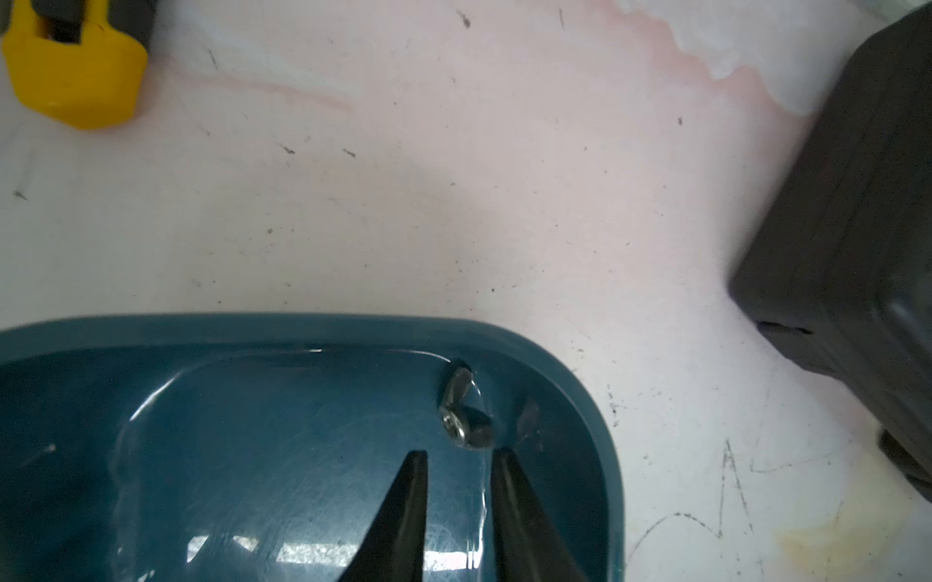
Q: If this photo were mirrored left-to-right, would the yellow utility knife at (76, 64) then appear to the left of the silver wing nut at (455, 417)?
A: No.
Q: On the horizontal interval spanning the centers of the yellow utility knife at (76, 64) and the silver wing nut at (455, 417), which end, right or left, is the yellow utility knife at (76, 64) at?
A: Left.
